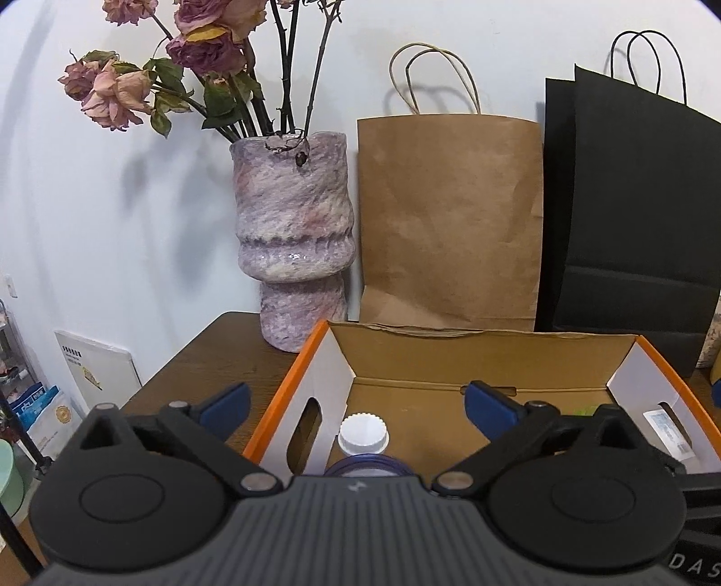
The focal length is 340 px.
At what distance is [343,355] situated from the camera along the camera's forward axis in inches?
12.44

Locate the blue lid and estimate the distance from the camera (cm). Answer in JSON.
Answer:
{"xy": [368, 469], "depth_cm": 21.4}

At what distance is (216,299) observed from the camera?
520mm

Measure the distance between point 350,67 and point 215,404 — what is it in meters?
0.397

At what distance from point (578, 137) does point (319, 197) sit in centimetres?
25.5

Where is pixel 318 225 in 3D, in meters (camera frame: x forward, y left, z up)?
(0.316, 0.038, 0.072)

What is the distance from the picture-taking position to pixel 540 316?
13.10 inches

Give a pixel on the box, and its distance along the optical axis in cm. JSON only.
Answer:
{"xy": [472, 356], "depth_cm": 29.7}

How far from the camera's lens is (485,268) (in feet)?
1.088

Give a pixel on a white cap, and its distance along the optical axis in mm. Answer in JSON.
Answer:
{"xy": [363, 434], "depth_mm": 246}

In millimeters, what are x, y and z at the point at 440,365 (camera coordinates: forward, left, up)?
(307, -77, -60)

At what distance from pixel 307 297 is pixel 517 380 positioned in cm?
23.3

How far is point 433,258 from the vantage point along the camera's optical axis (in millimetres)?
348

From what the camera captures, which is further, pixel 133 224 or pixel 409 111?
pixel 133 224

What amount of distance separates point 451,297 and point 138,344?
656mm

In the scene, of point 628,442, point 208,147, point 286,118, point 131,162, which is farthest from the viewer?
point 131,162

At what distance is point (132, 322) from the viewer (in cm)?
60.0

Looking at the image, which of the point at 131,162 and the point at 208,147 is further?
the point at 131,162

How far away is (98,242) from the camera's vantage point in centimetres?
53.8

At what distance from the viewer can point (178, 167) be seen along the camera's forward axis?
43.9 centimetres
